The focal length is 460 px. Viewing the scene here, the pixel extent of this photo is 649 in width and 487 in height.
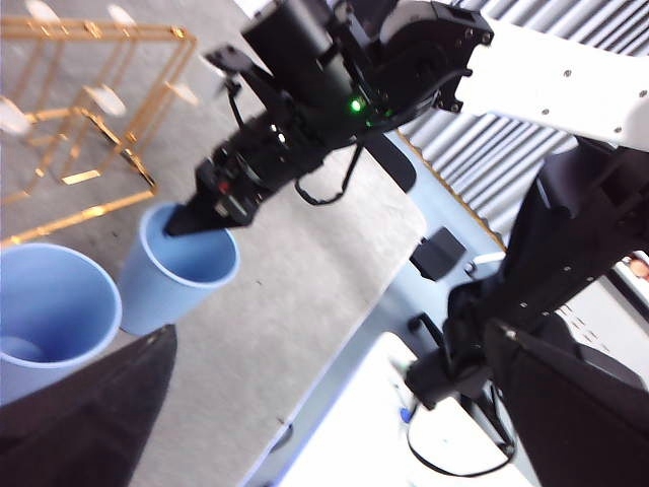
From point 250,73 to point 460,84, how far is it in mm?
146

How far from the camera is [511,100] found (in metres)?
0.33

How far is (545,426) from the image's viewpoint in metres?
0.10

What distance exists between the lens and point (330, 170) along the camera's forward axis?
81.5 cm

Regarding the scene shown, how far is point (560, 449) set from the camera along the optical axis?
0.10 meters

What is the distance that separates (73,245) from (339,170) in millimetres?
502

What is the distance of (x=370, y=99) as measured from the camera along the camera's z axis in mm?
321

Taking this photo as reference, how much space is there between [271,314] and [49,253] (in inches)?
10.46

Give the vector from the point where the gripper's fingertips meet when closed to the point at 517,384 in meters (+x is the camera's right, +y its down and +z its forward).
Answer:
(0.046, 0.008, -0.018)

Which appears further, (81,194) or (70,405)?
(81,194)

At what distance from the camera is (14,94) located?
47.7cm

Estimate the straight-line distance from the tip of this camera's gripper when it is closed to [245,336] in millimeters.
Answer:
372

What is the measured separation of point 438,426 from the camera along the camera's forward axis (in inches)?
23.53

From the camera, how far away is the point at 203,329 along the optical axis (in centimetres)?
45.8

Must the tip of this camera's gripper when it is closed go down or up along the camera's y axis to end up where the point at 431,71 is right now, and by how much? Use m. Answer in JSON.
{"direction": "up", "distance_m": 0.141}

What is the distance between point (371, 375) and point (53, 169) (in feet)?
1.38

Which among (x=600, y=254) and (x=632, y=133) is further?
(x=600, y=254)

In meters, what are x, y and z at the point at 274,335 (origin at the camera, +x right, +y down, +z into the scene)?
(-0.064, 0.102, 0.512)

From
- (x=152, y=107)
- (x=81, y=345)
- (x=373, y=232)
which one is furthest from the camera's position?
(x=373, y=232)

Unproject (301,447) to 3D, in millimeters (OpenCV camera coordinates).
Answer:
(-30, 201, 455)

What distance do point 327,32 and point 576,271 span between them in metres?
0.32

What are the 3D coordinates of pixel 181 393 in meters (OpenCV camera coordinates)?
(-0.132, 0.131, 0.405)

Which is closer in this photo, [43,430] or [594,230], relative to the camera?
[43,430]

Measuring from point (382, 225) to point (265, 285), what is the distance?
1.089 feet

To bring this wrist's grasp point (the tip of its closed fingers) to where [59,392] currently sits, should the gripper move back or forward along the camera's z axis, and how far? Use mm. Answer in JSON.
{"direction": "back", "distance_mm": 42}

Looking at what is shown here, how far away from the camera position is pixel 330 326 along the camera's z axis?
0.58m

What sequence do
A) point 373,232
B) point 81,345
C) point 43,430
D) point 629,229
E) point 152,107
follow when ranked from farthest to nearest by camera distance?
1. point 373,232
2. point 152,107
3. point 629,229
4. point 81,345
5. point 43,430
